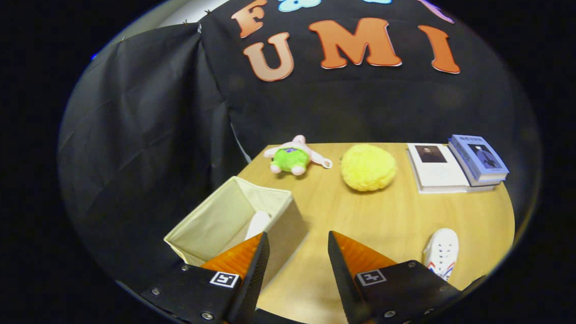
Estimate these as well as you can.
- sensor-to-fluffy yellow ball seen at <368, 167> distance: 39.9 cm
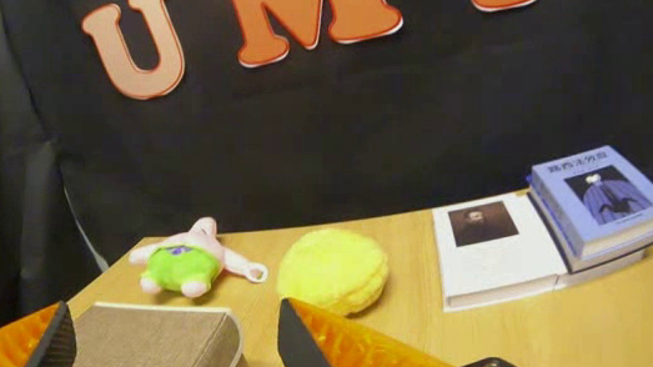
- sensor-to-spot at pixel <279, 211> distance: 100.2 cm
